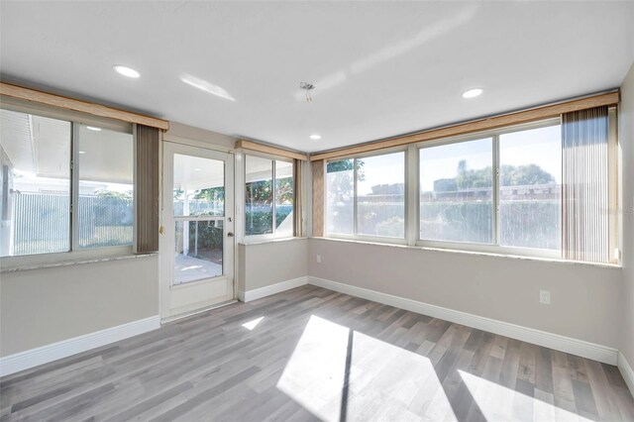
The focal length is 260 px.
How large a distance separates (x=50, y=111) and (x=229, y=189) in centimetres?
192

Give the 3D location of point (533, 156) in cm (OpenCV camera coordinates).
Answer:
(230, -58, 280)

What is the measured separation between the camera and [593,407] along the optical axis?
179cm

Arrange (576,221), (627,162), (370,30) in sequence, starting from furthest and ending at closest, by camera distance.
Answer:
1. (576,221)
2. (627,162)
3. (370,30)

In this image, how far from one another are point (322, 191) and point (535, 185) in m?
2.94

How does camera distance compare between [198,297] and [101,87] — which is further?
[198,297]

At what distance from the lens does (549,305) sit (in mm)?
2574

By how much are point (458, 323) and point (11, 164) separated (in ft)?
15.4

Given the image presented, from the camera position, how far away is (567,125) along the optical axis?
2.53 meters

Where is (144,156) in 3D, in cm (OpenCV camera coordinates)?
(-191, -61, 292)

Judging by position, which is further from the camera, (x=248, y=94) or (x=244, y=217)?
(x=244, y=217)

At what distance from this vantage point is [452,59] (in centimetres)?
184

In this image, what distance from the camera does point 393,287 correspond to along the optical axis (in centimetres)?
371

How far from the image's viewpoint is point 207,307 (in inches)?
140

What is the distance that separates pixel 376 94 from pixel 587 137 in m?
1.99

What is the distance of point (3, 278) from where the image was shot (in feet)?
7.11

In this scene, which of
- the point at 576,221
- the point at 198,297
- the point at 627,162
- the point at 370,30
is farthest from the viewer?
the point at 198,297

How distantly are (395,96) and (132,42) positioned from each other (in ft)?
6.70

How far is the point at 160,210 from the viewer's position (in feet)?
10.2

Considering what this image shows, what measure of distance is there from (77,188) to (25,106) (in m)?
0.77

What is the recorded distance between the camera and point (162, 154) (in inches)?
124

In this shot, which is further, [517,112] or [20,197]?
[517,112]

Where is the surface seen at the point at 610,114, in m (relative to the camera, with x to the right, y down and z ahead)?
(2.61, -0.86, 2.34)
